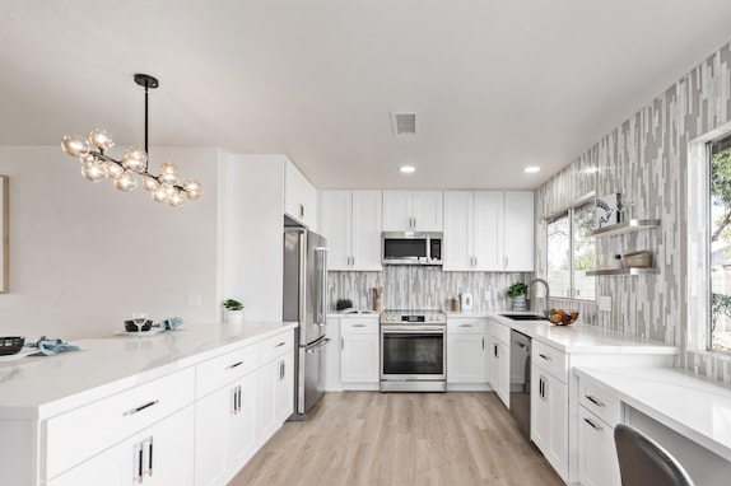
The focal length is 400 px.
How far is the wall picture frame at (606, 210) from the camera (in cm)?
296.9
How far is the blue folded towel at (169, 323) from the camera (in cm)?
277.1
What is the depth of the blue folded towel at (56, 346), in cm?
184.5
